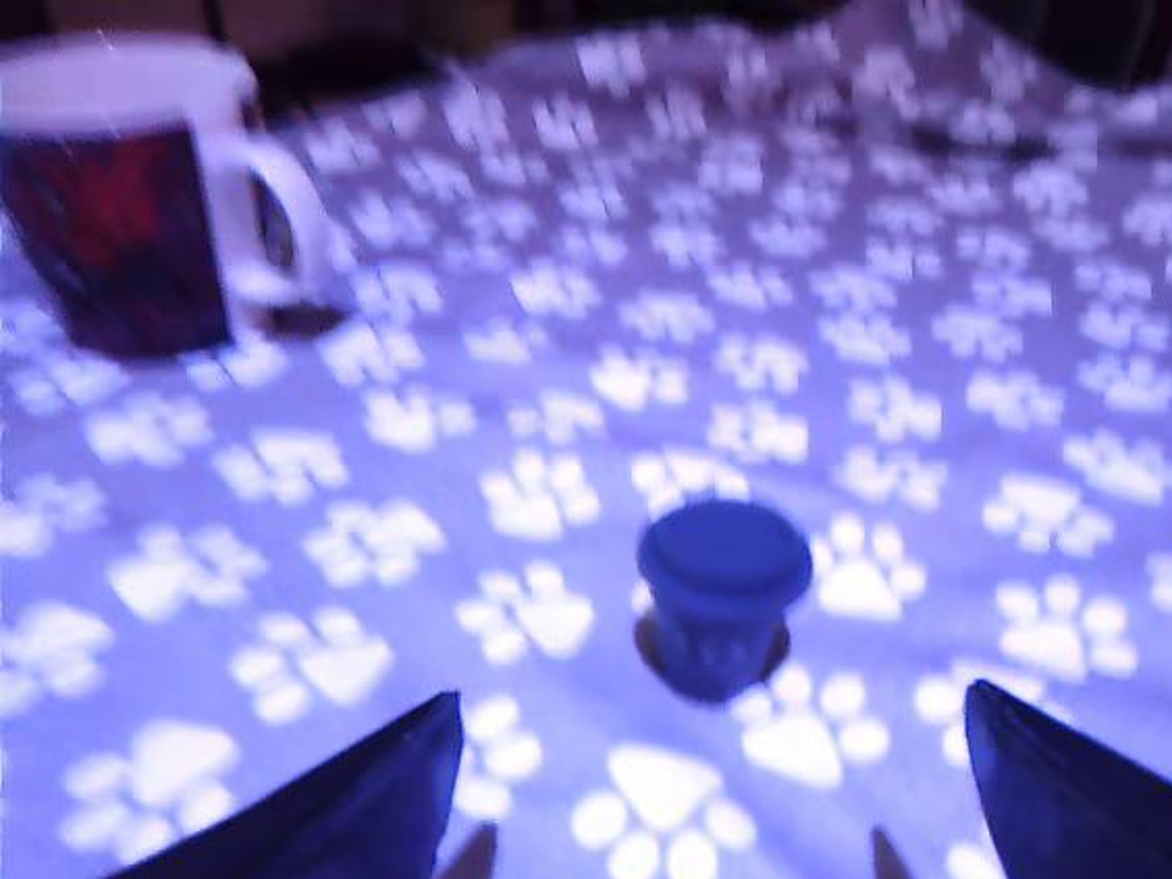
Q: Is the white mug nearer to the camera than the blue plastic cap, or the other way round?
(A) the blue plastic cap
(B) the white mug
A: A
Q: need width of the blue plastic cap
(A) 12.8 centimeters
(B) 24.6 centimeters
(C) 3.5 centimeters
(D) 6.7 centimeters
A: C
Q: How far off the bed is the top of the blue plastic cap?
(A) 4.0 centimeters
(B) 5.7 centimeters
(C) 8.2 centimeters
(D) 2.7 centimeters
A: A
